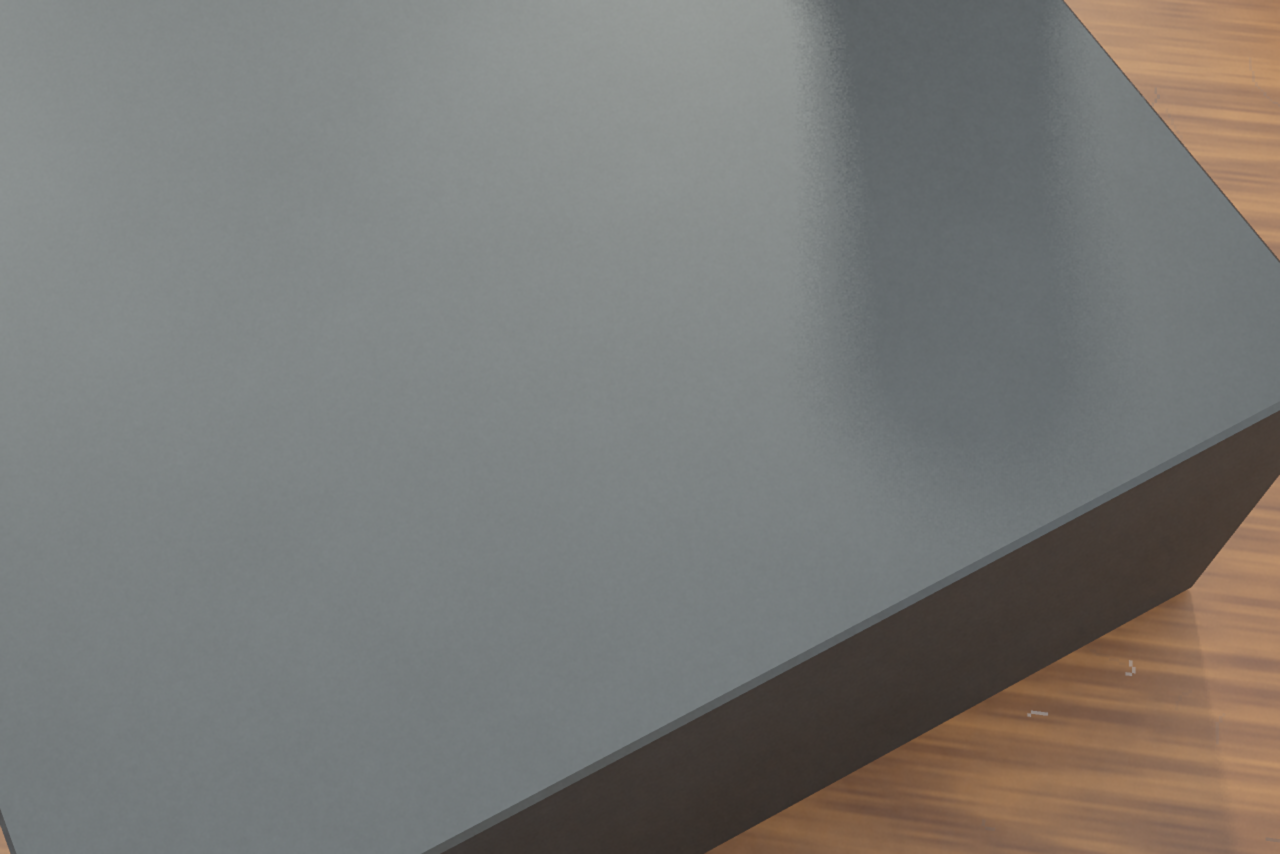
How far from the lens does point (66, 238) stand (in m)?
0.219

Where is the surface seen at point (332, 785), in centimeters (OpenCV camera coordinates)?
(-3.4, 4.0, 18.7)

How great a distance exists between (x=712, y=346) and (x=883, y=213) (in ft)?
0.099

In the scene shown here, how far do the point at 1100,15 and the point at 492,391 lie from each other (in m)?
0.184

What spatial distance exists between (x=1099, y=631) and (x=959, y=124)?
0.093 metres

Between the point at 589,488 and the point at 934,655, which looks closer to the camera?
the point at 589,488

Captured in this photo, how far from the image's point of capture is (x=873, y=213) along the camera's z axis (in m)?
0.218

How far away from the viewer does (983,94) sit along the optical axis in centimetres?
22.6

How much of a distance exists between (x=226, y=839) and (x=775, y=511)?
0.073 metres

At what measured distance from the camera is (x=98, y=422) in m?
0.207

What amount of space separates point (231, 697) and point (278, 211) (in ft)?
0.218

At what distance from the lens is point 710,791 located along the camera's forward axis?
22.6 cm

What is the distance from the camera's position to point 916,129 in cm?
22.4

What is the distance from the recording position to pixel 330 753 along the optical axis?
188 millimetres

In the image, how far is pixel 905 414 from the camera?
20.5cm

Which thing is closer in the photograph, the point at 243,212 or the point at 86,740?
the point at 86,740

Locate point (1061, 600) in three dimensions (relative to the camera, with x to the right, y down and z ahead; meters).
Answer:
(0.060, 0.025, 0.236)

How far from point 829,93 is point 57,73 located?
10.7 cm

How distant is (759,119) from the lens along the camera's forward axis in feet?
0.740

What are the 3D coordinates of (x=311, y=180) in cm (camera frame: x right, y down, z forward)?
(-4.4, -3.3, 22.3)

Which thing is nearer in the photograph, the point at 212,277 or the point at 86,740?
the point at 86,740
